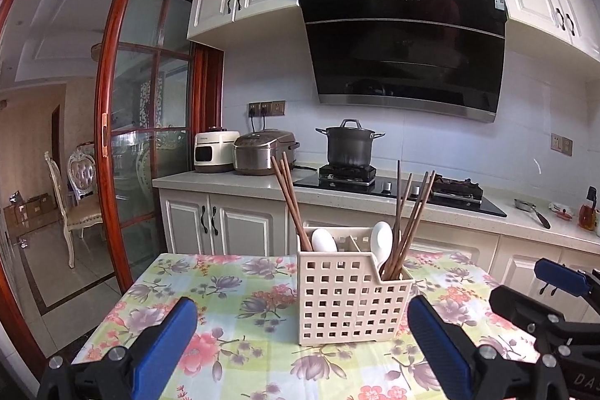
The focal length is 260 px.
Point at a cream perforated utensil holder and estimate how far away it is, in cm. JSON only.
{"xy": [347, 299], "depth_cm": 30.0}
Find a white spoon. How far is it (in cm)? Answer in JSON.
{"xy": [323, 241], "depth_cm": 33.4}
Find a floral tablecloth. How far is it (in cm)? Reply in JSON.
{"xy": [237, 374], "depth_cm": 27.4}
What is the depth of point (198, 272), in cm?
50.3
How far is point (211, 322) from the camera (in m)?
0.362
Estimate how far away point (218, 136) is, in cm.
122.4
